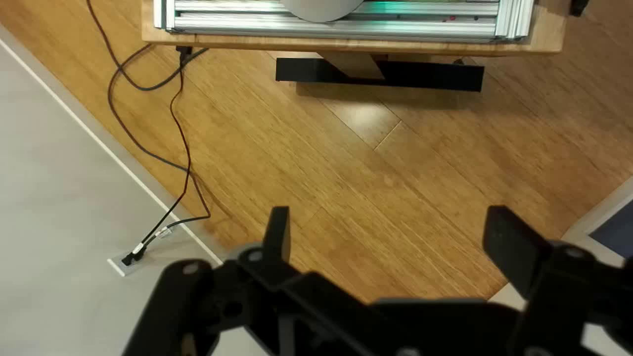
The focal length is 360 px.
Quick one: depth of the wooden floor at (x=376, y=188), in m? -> 1.264 m
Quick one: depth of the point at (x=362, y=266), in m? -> 1.320 m
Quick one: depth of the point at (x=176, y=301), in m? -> 0.094 m
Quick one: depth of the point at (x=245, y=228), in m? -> 1.422 m
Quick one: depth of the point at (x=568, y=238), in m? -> 1.097 m
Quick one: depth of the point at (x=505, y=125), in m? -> 1.126 m
